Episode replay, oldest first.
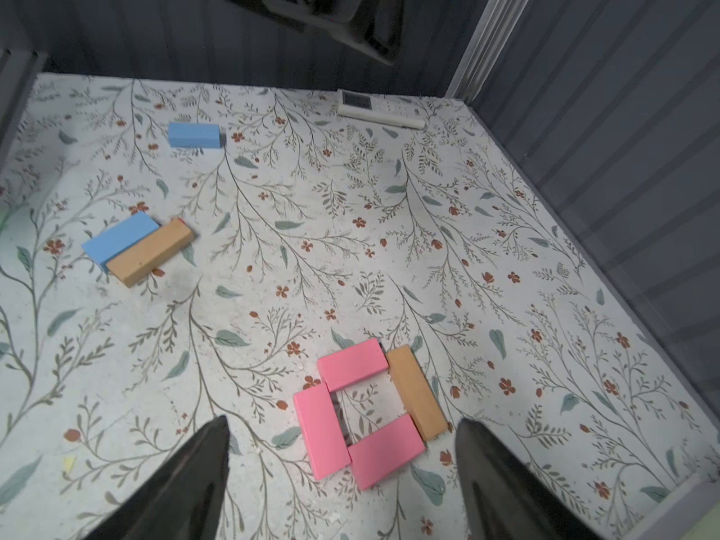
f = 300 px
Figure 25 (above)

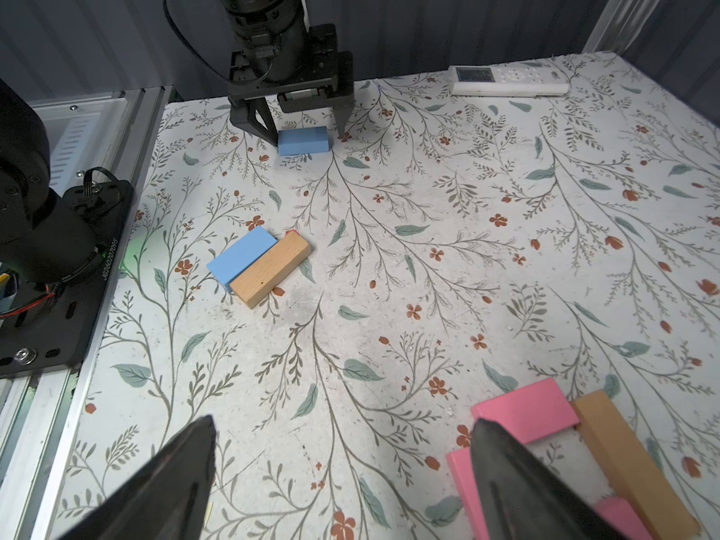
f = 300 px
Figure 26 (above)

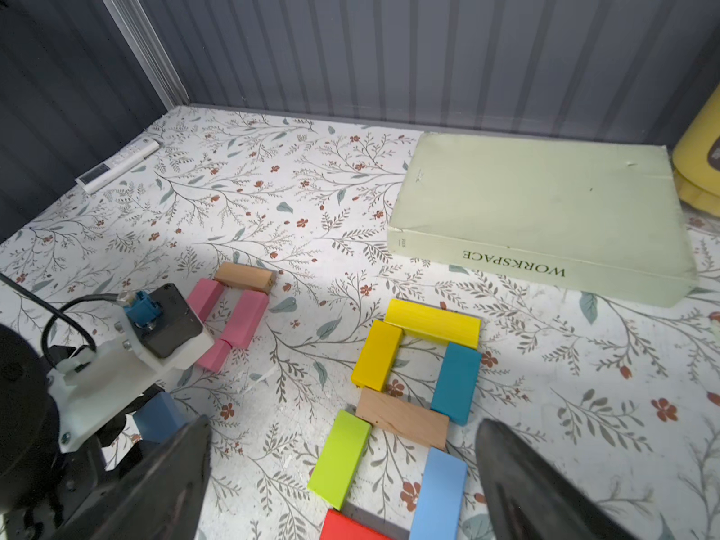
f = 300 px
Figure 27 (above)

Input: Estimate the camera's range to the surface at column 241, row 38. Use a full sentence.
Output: The distance between the camera and the surface at column 241, row 38 comes out to 58.8 cm.
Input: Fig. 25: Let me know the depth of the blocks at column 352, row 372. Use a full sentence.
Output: Seen from the camera, the blocks at column 352, row 372 lie at a depth of 27.3 cm.
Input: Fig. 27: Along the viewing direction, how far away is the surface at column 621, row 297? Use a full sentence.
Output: The z-distance from the camera to the surface at column 621, row 297 is 30.2 cm.
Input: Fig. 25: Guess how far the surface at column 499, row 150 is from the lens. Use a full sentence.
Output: The z-distance from the camera to the surface at column 499, row 150 is 58.0 cm.
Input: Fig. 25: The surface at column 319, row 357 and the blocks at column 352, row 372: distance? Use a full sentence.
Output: Going straight from the surface at column 319, row 357 to the blocks at column 352, row 372 covers 3.6 cm.
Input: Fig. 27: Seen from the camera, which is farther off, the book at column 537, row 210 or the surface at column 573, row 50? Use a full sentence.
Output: When the book at column 537, row 210 and the surface at column 573, row 50 are compared by camera distance, the farther is the surface at column 573, row 50.
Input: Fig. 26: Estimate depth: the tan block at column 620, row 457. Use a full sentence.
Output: The camera depth at the tan block at column 620, row 457 is 19.7 cm.
